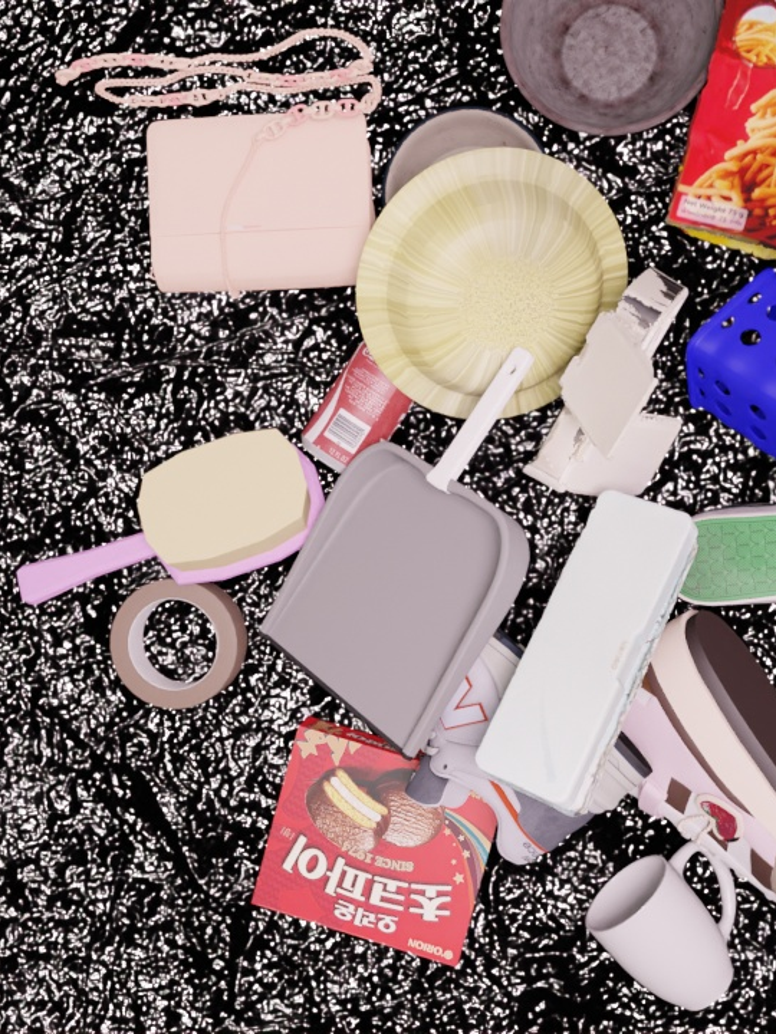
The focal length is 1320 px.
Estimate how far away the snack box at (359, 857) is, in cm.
94.3
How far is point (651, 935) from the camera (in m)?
0.878
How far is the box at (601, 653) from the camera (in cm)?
81.6
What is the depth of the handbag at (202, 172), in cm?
86.1
